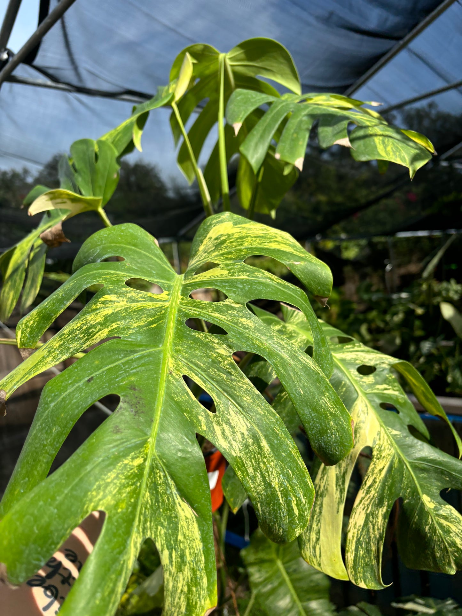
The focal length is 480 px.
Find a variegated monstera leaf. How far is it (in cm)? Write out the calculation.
Position in the image: (327, 130)
Opposite edges: (226, 115), (433, 148)
Apparent span = √((433 − 226)² + (148 − 115)²) = 210 px
True span ≈ 27.6 cm
Depth = focal length × true span ÷ apparent span = 480 × 27.6 ÷ 210 = 63.1 cm
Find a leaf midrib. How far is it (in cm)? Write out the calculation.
Position in the image: (160, 385)
Opposite edges: (137, 524), (179, 276)
Apparent span = √((179 − 137)² + (524 − 276)²) = 252 px
True span ≈ 23.1 cm
Depth = focal length × true span ÷ apparent span = 480 × 23.1 ÷ 252 = 44.0 cm
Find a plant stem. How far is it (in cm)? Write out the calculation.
Position in the image: (222, 136)
Opposite edges: (220, 53), (225, 211)
Apparent span = √((225 − 220)² + (211 − 53)²) = 158 px
True span ≈ 25.1 cm
Depth = focal length × true span ÷ apparent span = 480 × 25.1 ÷ 158 = 76.3 cm
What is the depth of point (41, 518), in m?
0.336
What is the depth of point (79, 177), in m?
0.831
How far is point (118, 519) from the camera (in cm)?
34.3
